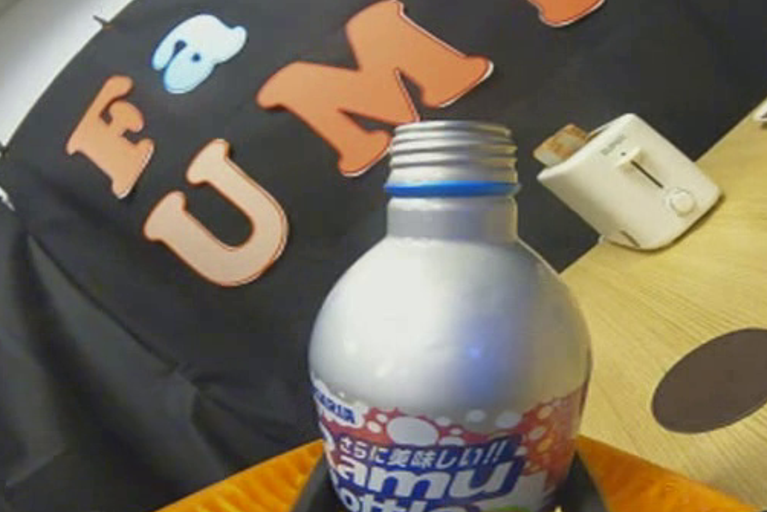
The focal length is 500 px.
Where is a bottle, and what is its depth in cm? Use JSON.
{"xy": [451, 337], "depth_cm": 9.4}
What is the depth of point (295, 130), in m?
0.836
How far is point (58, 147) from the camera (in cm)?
90.8
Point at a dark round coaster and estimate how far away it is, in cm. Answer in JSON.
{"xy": [729, 375], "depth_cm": 25.2}
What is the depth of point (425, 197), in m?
0.103
